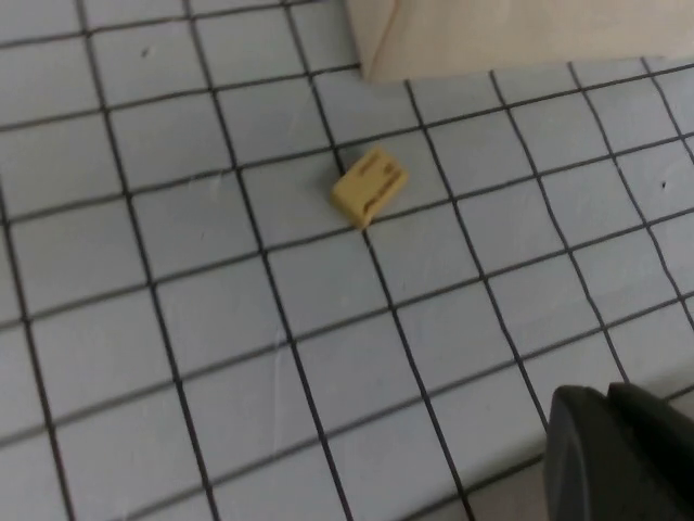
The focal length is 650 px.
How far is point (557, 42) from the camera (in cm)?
35.1
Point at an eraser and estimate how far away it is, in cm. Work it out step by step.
Location: (369, 185)
Opposite edges: (342, 213), (395, 160)
Size in pixels = sqrt((395 - 342)^2 + (213 - 160)^2) = 75 px
Real size ≈ 3.8 cm
Distance = focal length * real size / size in pixels = 650 * 3.8 / 75 = 32.9 cm
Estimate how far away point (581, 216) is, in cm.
35.0
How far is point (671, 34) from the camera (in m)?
0.372
